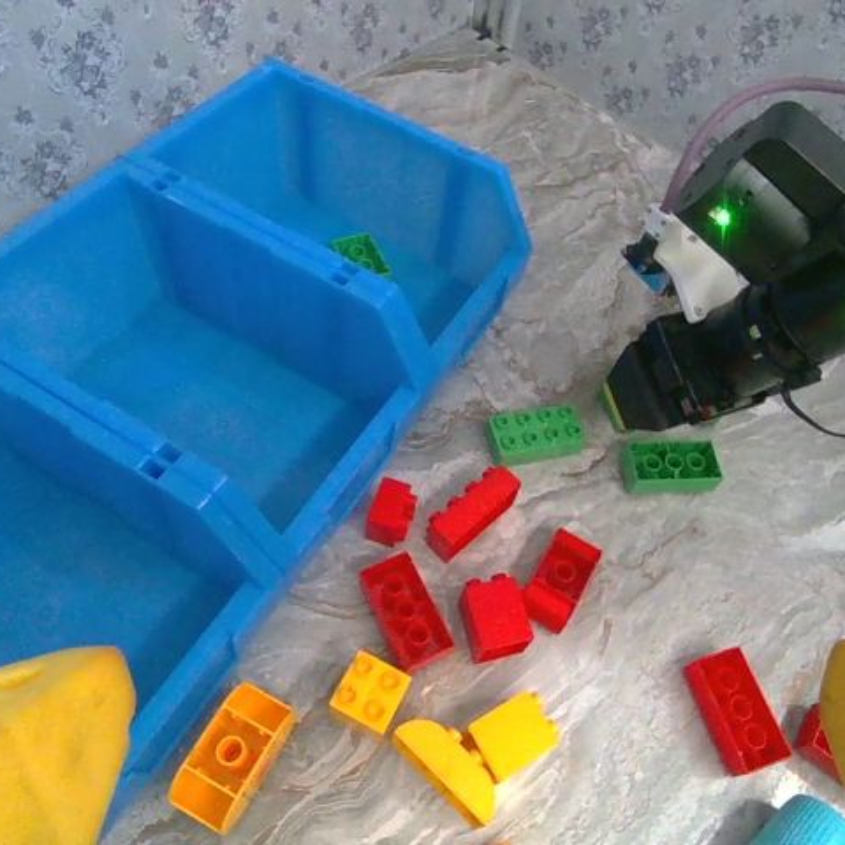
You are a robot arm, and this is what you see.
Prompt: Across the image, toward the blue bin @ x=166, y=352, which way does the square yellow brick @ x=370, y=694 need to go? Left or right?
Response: Left.

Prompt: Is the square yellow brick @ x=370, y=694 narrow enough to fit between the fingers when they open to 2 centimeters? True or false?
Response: False.

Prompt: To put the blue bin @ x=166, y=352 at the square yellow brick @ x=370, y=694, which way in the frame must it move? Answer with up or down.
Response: Down.

